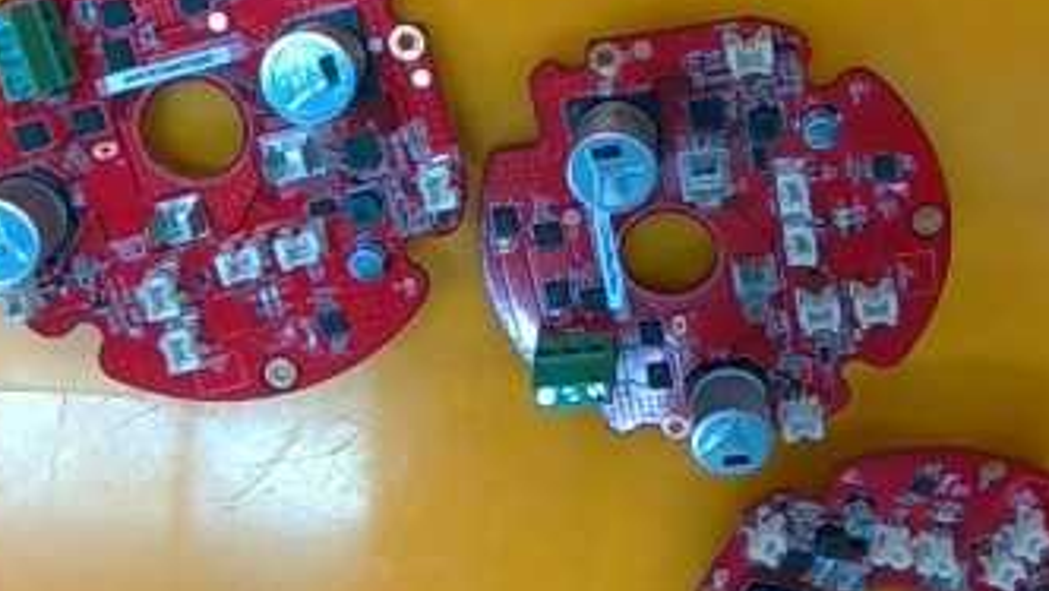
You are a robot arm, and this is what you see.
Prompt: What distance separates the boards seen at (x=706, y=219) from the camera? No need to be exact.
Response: 24 centimeters

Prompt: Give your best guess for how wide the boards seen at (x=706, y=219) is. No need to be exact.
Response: 9 centimeters

